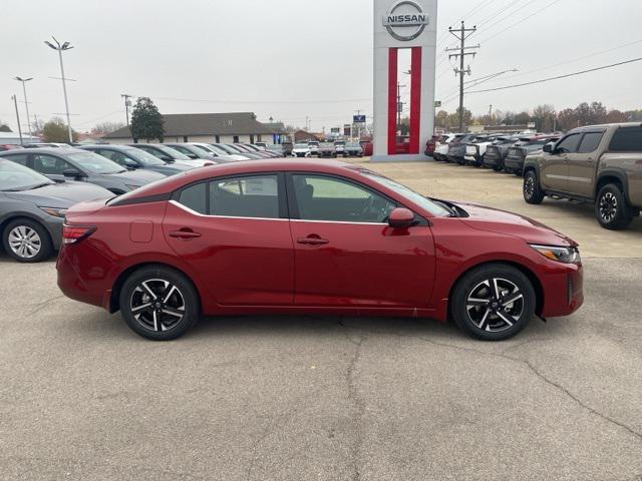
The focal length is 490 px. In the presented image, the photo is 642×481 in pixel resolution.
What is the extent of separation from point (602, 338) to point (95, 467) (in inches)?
160

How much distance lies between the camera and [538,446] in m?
2.81

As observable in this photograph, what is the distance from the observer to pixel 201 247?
4.11m

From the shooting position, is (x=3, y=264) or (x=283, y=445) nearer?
(x=283, y=445)

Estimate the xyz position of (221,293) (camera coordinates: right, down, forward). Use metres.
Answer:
(-0.86, 0.46, 4.20)

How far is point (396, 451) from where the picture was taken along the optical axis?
2.78 metres

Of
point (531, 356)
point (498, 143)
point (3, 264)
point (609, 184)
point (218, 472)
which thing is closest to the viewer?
point (218, 472)

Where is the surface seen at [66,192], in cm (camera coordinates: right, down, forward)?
(-396, -74, 755)

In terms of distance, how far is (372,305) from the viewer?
163 inches

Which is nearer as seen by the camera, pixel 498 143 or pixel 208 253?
pixel 208 253

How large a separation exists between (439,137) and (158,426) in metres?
33.1

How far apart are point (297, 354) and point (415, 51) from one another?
32270 millimetres

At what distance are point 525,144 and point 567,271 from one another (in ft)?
50.4

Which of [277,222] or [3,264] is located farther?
[3,264]

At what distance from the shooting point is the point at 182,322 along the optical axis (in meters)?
4.27

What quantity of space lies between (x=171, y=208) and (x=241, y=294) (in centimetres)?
97

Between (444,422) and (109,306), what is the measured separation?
2.99 meters

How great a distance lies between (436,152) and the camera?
100ft

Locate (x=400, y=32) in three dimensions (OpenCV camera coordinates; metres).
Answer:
(5.30, -13.83, 32.25)

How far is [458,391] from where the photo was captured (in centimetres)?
341

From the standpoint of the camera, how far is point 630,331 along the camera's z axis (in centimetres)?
442

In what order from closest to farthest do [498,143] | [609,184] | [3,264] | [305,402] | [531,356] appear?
[305,402], [531,356], [3,264], [609,184], [498,143]

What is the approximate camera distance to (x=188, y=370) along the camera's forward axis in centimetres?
378
